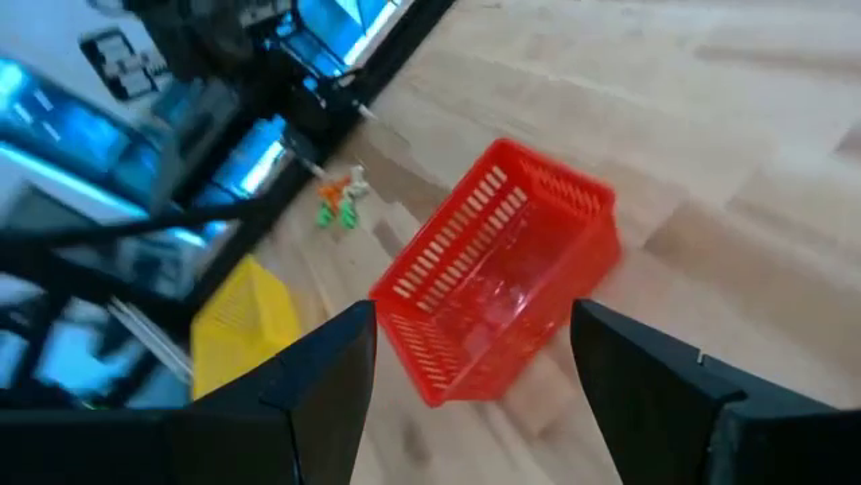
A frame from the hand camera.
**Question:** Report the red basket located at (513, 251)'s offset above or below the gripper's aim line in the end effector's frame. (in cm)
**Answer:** 6.5 cm down

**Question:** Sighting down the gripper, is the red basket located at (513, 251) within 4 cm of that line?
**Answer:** no

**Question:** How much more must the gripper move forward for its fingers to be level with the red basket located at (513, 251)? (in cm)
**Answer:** ~20.6 cm

